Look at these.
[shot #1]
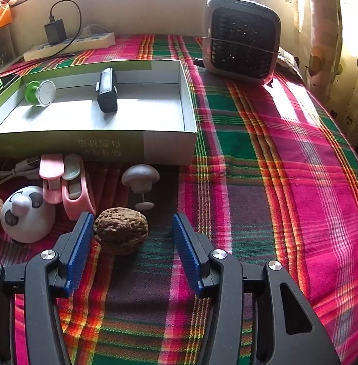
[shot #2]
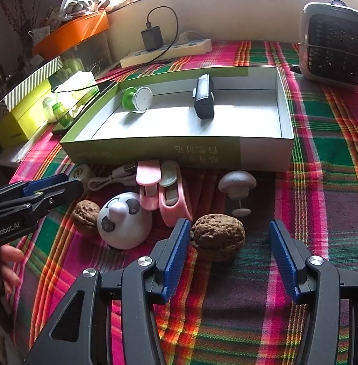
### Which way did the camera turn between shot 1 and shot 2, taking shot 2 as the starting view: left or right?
right

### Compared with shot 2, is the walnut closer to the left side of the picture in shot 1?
yes

